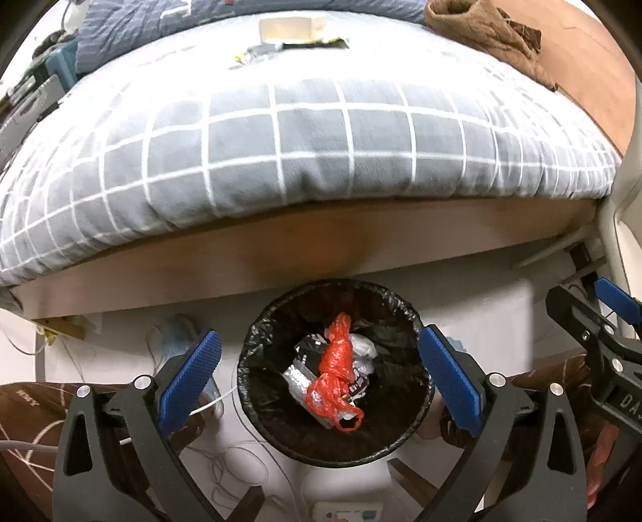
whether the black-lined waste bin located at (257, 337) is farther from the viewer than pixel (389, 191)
yes
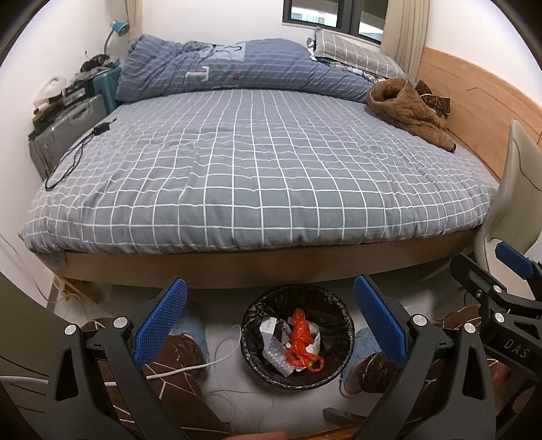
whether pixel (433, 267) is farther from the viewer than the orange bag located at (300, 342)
yes
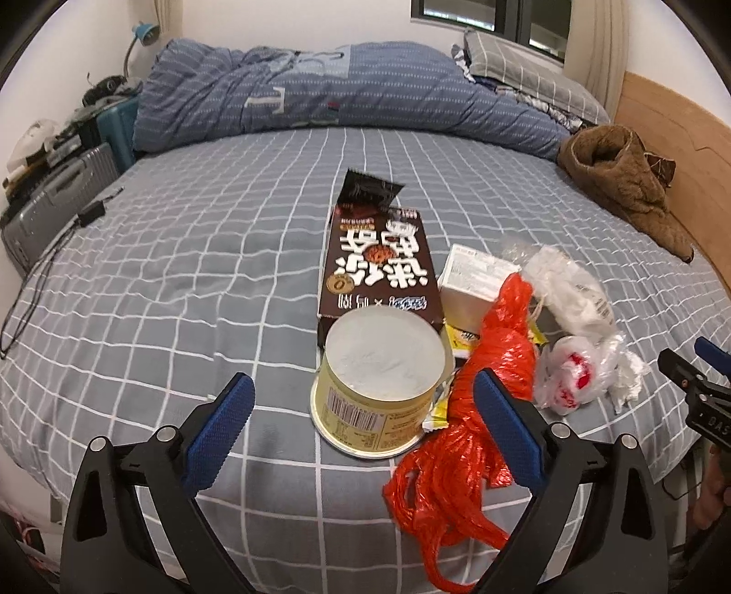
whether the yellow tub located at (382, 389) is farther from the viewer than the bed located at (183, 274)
no
